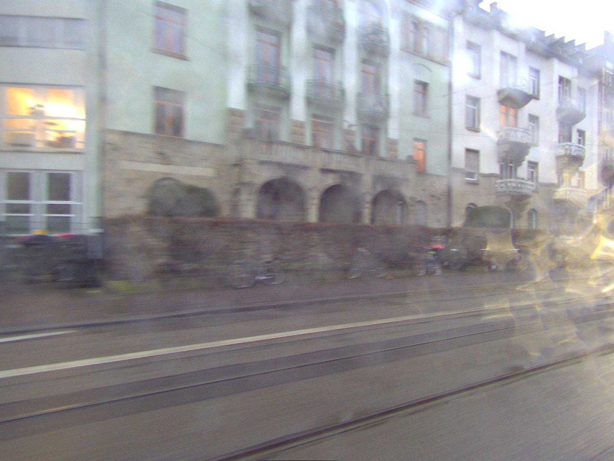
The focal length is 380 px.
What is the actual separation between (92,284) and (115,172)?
5.82 meters

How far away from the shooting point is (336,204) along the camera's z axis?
19666mm

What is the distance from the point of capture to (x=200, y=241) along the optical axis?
11.9 metres

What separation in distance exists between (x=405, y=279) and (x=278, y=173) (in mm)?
6892

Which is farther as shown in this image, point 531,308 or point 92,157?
point 92,157

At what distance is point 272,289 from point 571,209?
31.9 m

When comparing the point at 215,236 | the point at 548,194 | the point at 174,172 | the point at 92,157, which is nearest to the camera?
the point at 215,236

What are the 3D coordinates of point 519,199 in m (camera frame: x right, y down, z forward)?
(15.53, -2.16, 27.81)

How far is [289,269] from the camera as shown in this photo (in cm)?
1205

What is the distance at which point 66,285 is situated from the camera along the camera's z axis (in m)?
10.4

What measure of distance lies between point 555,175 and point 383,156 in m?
21.0

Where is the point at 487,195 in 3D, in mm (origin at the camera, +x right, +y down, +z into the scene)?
(12645, -2353, 26683)

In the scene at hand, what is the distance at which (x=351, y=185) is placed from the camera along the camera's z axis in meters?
18.2

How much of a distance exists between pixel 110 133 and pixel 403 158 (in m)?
13.8

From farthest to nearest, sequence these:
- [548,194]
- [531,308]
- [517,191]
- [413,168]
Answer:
[548,194]
[517,191]
[413,168]
[531,308]

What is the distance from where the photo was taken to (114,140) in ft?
48.3

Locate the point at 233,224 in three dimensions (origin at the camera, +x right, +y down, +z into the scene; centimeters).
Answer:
(-217, -18, 1108)

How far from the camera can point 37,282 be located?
1073 centimetres

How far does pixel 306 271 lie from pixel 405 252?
4.99 metres

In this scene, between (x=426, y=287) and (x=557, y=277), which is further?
(x=557, y=277)

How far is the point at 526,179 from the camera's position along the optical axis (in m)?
27.0

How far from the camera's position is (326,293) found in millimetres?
9673

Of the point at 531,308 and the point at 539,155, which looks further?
the point at 539,155
